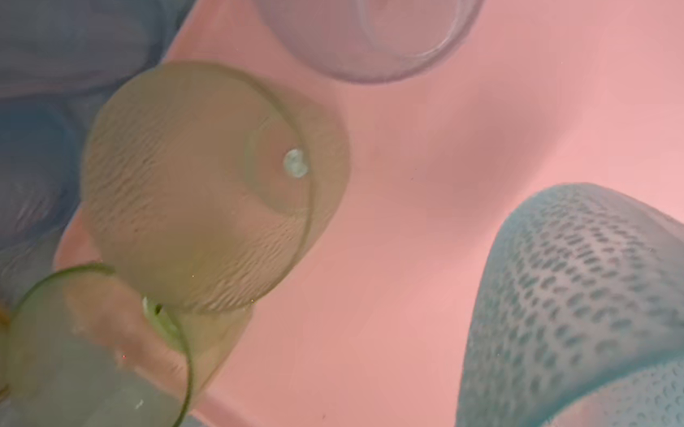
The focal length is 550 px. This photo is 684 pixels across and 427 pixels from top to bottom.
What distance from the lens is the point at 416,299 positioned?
280mm

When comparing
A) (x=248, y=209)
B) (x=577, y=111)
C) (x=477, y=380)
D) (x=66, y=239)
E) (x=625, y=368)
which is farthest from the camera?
(x=66, y=239)

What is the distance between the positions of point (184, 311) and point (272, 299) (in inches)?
4.10

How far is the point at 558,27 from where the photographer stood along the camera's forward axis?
238 mm

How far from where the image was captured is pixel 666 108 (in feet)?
0.757

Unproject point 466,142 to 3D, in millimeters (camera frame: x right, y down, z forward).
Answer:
(62, -33, 259)

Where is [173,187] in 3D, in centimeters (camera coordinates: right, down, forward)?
(-5.2, -0.9, 19.3)

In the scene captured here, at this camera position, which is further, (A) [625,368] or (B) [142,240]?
(B) [142,240]

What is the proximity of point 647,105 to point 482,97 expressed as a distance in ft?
0.260

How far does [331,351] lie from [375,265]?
0.049 meters

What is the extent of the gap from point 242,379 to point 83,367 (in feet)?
0.283

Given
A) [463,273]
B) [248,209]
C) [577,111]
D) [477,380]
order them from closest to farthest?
[477,380] → [248,209] → [577,111] → [463,273]

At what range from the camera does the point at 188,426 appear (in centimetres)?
32.9

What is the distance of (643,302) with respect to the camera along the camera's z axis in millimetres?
75

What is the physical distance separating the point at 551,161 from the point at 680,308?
19.0 cm

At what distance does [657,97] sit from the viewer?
23.1cm

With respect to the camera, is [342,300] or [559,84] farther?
[342,300]

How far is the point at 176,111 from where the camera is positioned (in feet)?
0.614

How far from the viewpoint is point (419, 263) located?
276 mm

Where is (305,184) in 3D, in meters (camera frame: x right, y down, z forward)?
(-0.010, -0.009, 0.181)

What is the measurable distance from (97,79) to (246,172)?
0.107 metres

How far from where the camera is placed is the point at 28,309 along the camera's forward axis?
23.9cm

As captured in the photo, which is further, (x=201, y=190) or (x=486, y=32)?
(x=486, y=32)
